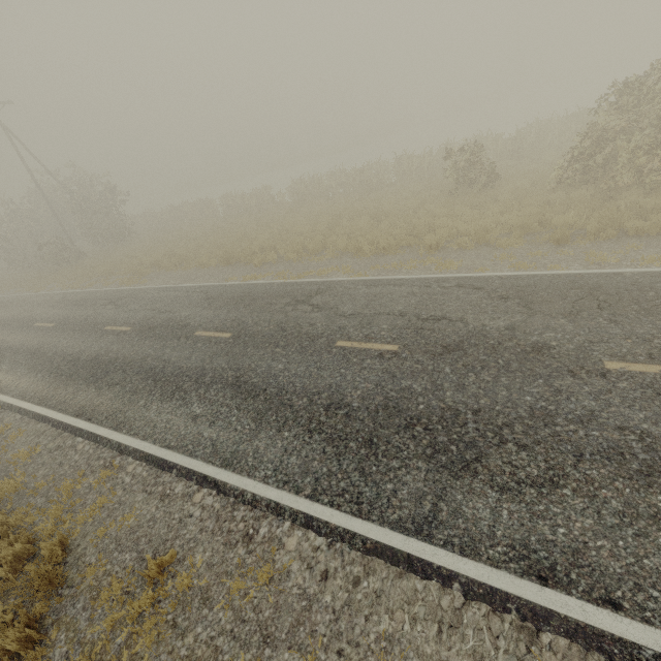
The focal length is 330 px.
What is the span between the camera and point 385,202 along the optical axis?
669 inches

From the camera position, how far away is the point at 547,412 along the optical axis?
495 centimetres

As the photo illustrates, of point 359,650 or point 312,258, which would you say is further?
point 312,258

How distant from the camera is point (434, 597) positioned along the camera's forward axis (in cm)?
368

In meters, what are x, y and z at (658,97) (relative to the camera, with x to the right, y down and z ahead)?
(10.28, -7.30, 10.36)

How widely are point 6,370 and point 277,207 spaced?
1902 cm

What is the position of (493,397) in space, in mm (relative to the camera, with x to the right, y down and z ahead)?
(2672, 1094, 5430)

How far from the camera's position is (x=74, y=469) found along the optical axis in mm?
6965

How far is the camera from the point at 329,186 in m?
25.2

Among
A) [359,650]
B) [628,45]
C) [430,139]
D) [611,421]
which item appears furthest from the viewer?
[628,45]

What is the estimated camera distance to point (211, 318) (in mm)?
10922

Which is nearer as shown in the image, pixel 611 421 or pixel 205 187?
pixel 611 421

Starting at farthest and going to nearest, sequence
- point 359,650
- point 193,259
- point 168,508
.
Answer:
1. point 193,259
2. point 168,508
3. point 359,650

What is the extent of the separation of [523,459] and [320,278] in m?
8.86

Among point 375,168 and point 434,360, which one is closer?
point 434,360

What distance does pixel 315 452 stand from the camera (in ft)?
18.0

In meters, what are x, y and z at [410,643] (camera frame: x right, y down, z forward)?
(0.83, 3.27, 3.45)

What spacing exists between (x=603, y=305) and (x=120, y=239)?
33.8 metres

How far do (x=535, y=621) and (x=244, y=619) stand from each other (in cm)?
322

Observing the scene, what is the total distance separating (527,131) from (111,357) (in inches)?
988

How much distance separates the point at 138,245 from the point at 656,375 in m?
31.0

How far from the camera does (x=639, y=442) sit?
4.26m
